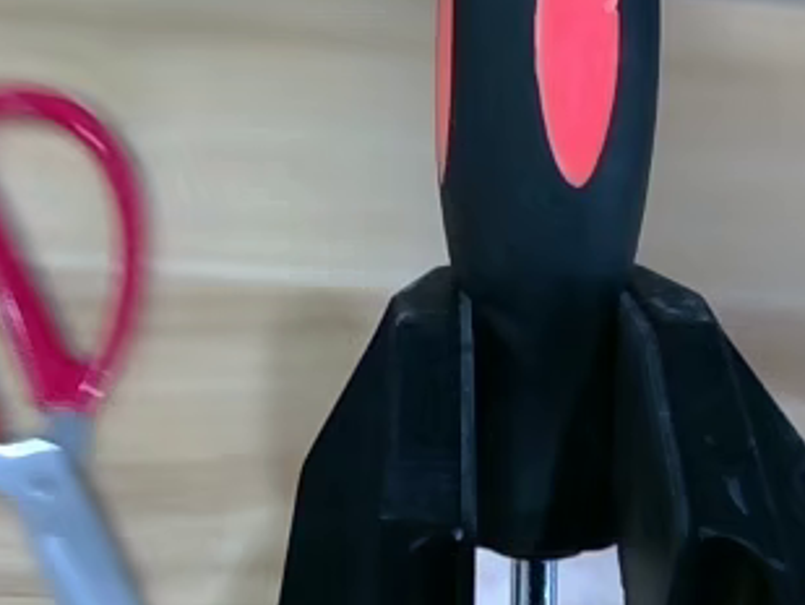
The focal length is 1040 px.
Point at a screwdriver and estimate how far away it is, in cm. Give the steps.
Position in the image: (550, 61)
Endpoints: (443, 215), (639, 220)
Apparent size = √((639 − 443)² + (220 − 215)²) = 196 px
Actual size ≈ 2.2 cm
Depth = focal length × actual size ÷ apparent size = 1040 × 2.2 ÷ 196 = 11.7 cm
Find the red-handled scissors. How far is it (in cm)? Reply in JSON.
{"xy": [32, 322], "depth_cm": 23.3}
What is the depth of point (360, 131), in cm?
26.5
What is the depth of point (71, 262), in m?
0.242
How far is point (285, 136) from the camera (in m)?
0.262
